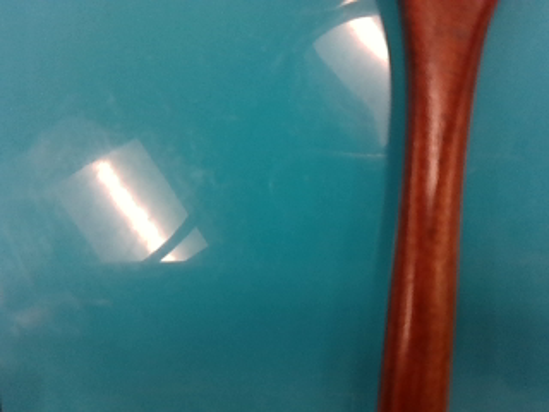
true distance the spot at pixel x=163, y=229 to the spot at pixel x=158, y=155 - 11 millimetres
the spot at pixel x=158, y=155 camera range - 81 millimetres
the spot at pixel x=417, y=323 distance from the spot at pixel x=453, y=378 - 12 millimetres
